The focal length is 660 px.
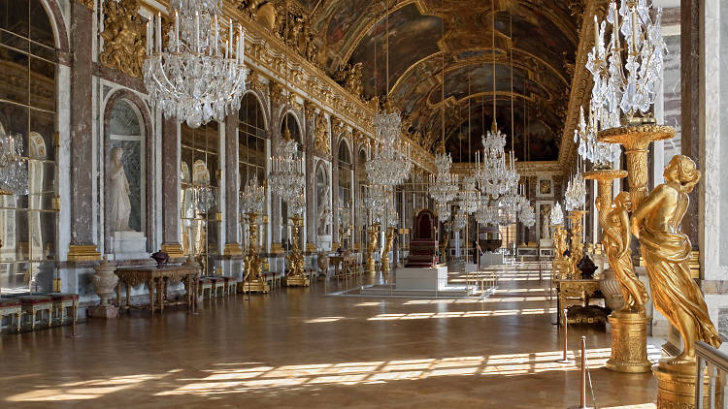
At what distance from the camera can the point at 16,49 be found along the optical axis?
397 inches

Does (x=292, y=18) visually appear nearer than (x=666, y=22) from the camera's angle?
No

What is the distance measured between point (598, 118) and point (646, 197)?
2.04m

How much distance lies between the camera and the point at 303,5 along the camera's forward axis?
20219mm

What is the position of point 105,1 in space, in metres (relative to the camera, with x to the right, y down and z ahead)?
(-4.58, -3.60, 11.76)

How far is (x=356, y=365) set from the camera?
22.9 ft

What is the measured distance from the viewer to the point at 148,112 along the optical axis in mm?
13016

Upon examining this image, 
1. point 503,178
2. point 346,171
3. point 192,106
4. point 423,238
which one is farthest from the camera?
point 346,171

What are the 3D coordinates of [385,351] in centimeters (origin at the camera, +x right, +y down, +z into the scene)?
(26, 174, 788)

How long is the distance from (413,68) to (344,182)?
24.6 feet

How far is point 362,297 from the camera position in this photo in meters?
15.3

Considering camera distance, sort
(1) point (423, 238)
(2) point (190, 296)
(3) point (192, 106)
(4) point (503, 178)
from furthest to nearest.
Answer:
(1) point (423, 238)
(4) point (503, 178)
(2) point (190, 296)
(3) point (192, 106)

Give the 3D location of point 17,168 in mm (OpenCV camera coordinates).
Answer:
(-4679, -492, 8984)

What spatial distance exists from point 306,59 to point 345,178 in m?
6.65

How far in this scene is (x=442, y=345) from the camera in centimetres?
830

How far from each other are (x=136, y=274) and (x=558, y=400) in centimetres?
822

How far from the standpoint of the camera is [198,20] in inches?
300

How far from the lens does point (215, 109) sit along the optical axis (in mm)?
8266

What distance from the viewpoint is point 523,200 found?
27203 millimetres

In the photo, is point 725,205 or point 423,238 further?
point 423,238

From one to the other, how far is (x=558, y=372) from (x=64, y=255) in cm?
808

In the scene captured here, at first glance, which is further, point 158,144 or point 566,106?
point 566,106

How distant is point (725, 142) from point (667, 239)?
6.17ft
